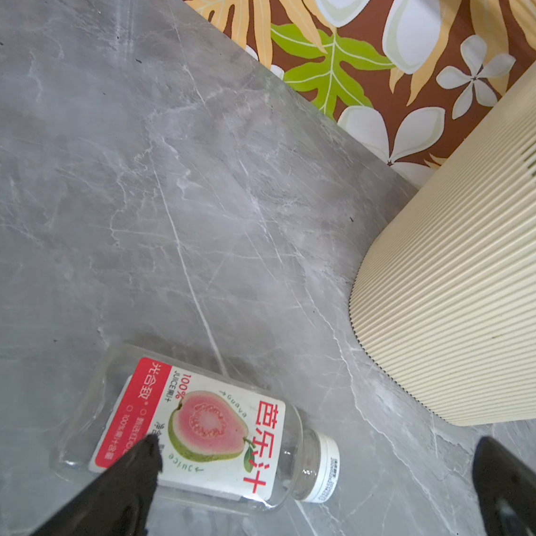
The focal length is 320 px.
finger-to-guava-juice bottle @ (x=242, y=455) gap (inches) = 4.0
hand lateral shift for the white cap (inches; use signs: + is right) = +0.3
